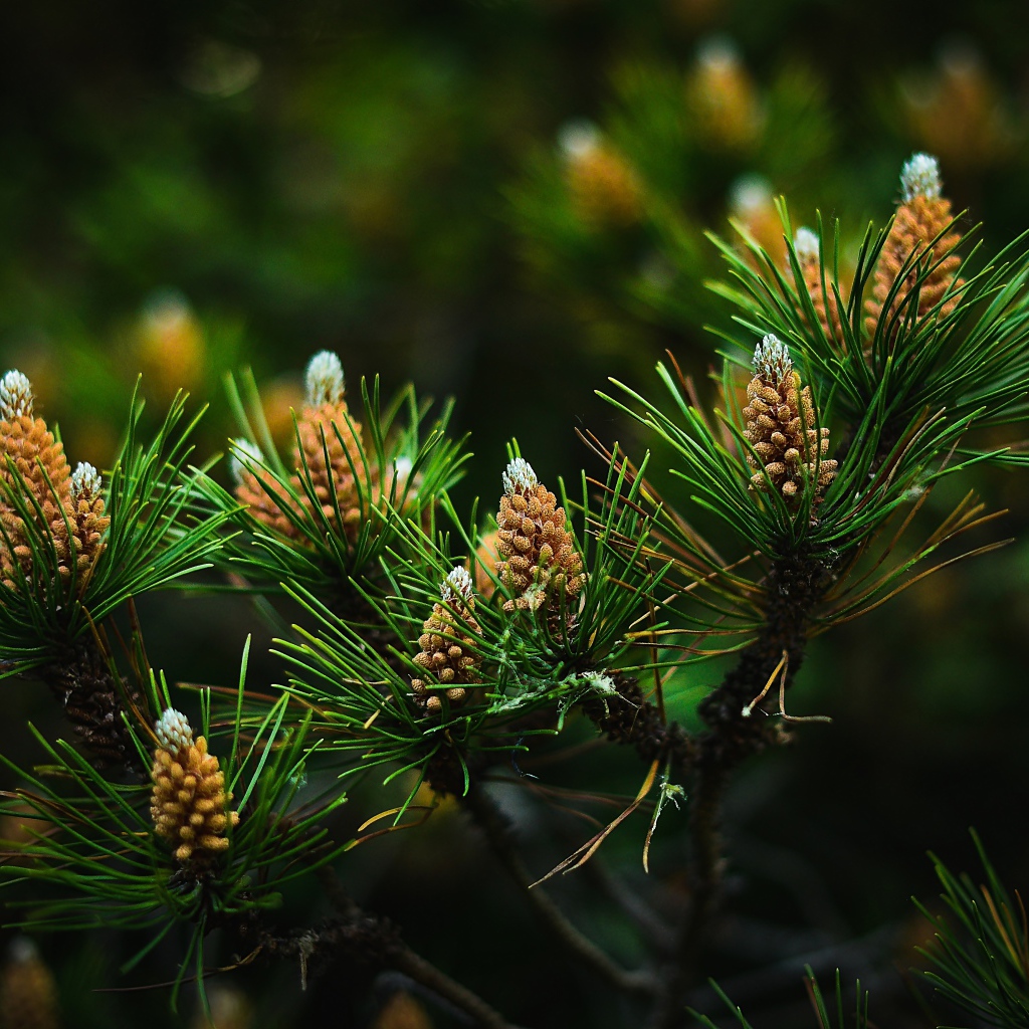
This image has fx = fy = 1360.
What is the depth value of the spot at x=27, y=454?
approximately 361 mm

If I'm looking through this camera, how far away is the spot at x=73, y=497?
approximately 363 mm

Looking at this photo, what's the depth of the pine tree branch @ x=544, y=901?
approximately 402 mm

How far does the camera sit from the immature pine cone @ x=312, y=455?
approximately 390 mm

